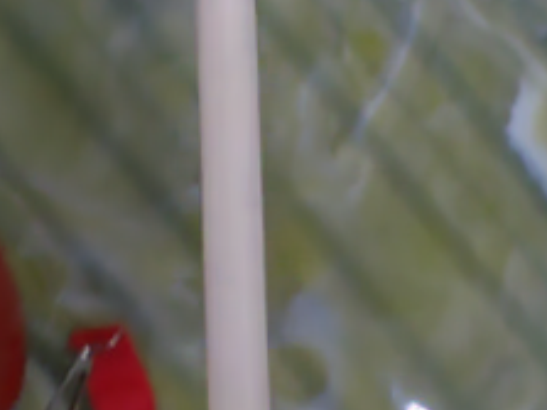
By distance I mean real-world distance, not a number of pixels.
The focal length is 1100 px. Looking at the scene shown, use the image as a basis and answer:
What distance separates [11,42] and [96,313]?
11.3cm

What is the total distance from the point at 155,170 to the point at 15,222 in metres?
0.060

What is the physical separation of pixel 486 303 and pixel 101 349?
0.507ft

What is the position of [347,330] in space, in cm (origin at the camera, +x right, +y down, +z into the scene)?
(3.0, 5.0, 44.6)

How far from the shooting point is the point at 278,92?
44.2 centimetres

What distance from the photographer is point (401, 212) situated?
444 mm

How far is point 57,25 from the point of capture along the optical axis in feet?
1.446

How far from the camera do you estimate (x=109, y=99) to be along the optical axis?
0.442 metres

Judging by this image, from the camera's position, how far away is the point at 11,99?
442 millimetres

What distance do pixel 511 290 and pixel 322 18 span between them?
0.132 metres

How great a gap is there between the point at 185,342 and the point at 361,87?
0.125m

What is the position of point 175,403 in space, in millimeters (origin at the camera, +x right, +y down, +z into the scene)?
(-40, 81, 447)

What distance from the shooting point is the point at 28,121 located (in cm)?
44.2

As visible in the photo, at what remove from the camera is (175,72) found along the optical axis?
441 mm

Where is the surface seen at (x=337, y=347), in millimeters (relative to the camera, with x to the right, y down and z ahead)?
(26, 57, 446)

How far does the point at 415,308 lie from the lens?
445 millimetres

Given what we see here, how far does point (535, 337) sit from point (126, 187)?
0.175 meters

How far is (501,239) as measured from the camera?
1.458 feet
